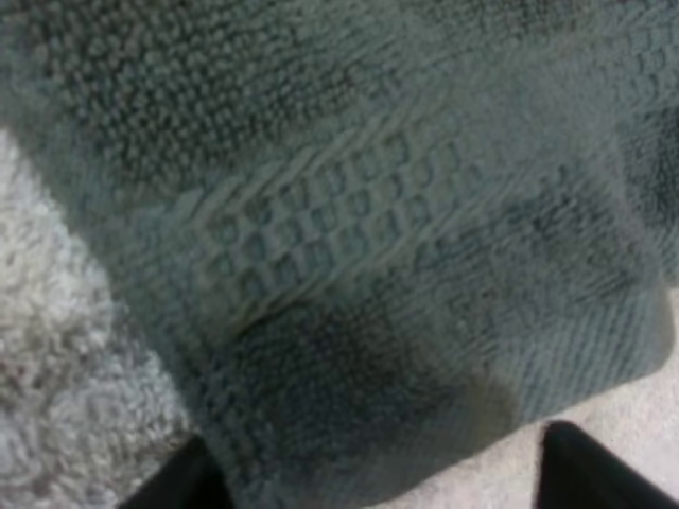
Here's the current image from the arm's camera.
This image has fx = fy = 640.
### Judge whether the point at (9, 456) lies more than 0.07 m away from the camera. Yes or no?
Yes

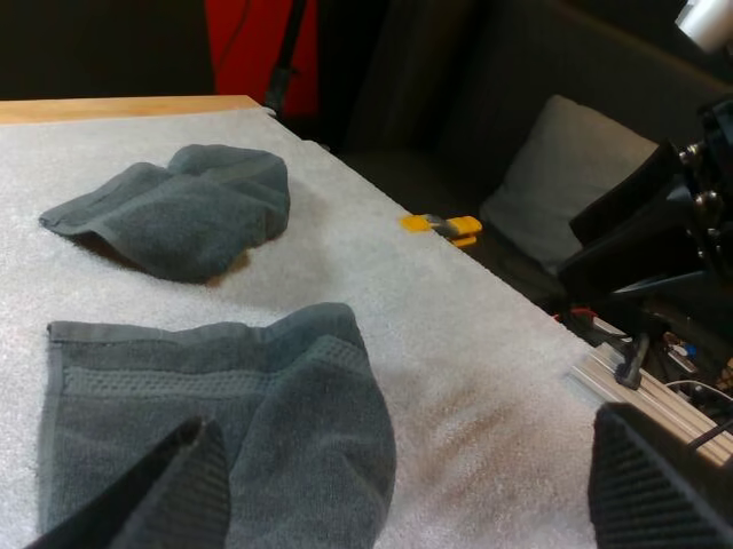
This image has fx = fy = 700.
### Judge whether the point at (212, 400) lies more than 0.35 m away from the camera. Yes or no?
Yes

